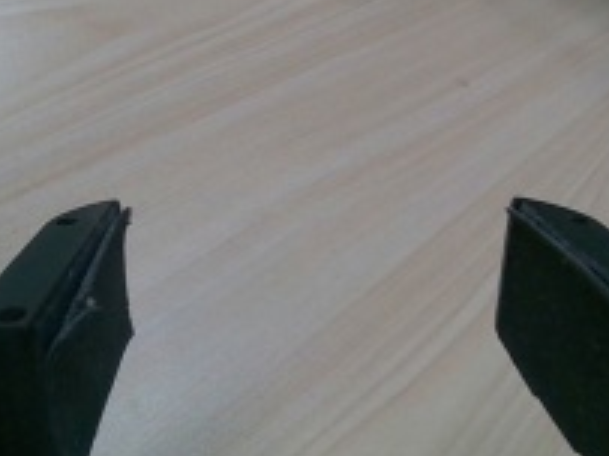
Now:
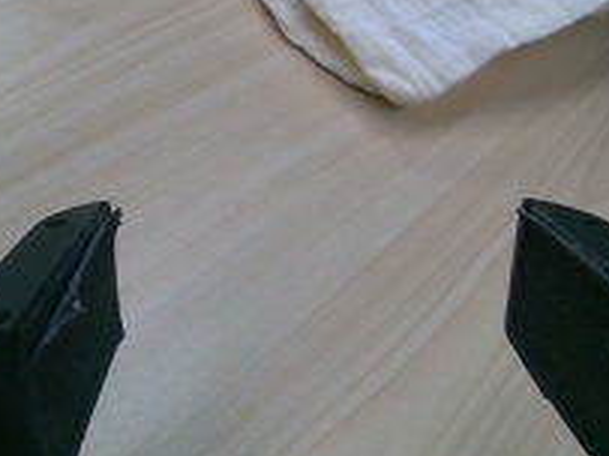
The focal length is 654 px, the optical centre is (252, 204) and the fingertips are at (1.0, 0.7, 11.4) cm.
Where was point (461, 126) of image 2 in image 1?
[480, 149]
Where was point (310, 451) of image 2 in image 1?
[330, 450]
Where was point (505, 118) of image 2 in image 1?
[520, 145]
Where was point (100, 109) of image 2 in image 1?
[134, 117]
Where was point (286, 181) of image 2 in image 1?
[311, 193]
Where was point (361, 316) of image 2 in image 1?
[380, 324]
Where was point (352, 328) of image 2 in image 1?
[371, 335]
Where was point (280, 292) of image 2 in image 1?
[303, 298]
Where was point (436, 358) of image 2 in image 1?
[451, 367]
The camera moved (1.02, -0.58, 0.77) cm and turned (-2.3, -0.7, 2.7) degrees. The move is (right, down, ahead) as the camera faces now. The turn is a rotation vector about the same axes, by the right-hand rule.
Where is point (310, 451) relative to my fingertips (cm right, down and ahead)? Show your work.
Same point in image 1: (330, 450)
Lens distortion: small
Without the rotation = (330, 450) rotated by (2.3, 0.7, -2.7) degrees = (348, 417)
Disparity in x = 348 - 310 = 38 px
Pixels from centre = 348 - 252 = 96 px
Depth = (focal length * move right - pixels from centre * move ahead) / disparity = (654 * 1.02 - 96 * 0.77) / 38 = (667.08 - 73.92) / 38 = 593.16 / 38 = 15.6 cm
Right of the camera = (x - centre x) * depth / focal length = (310 - 252) * 15.6 / 654 = 1.4 cm
Down from the camera = (y - centre y) * depth / focal length = (451 - 204) * 15.6 / 654 = 5.9 cm
From the fingertips = (right, down, depth) - fingertips = (1.4, 5.9, 15.6) - (1.0, 0.7, 11.4) = (0.4, 5.2, 4.2) cm
Would the fingertips close on that exact spot? no
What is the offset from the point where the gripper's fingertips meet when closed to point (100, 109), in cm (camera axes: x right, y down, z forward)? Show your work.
Same point in image 1: (134, 117)
Lens distortion: small
Without the rotation = (134, 117) rotated by (2.3, 0.7, -2.7) degrees = (137, 96)
Disparity in x = 137 - 100 = 37 px
Pixels from centre = 137 - 252 = -115 px
Depth = (focal length * move right - pixels from centre * move ahead) / disparity = (654 * 1.02 - (-115) * 0.77) / 37 = (667.08 - (-88.55)) / 37 = 755.63 / 37 = 20.4 cm
Right of the camera = (x - centre x) * depth / focal length = (100 - 252) * 20.4 / 654 = -4.7 cm
Down from the camera = (y - centre y) * depth / focal length = (109 - 204) * 20.4 / 654 = -3.0 cm
From the fingertips = (right, down, depth) - fingertips = (-4.7, -3.0, 20.4) - (1.0, 0.7, 11.4) = (-5.7, -3.7, 9.0) cm
Would the fingertips close on that exact spot? no
